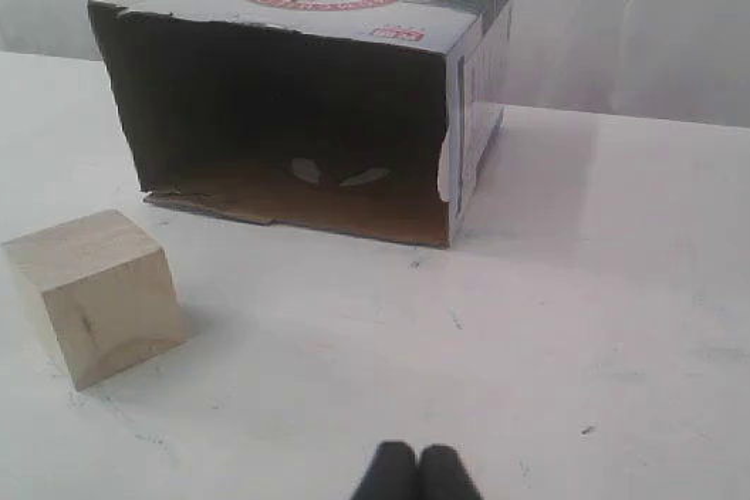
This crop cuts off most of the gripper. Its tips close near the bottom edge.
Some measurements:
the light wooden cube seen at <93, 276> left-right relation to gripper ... left
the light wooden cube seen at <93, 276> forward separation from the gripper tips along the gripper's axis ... 23 centimeters
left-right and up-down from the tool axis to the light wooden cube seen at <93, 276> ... left 15 centimeters, down 3 centimeters
